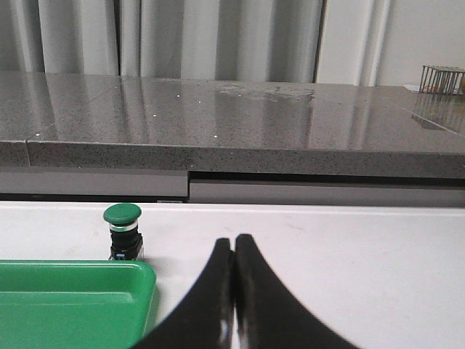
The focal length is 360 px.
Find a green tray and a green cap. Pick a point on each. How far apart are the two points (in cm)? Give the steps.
Green tray: pixel (60, 305), depth ≈ 36.4 cm
Green cap: pixel (123, 214), depth ≈ 38.6 cm
Offset across the image ≈ 10.5 cm
Depth offset = 38.6 − 36.4 = 2.2 cm
Straight-line distance = √(offset across the image² + depth offset²) = √(10.5² + 2.2²) = 10.7 cm
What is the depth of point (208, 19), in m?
1.046
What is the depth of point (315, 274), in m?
0.424
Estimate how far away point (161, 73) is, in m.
1.109
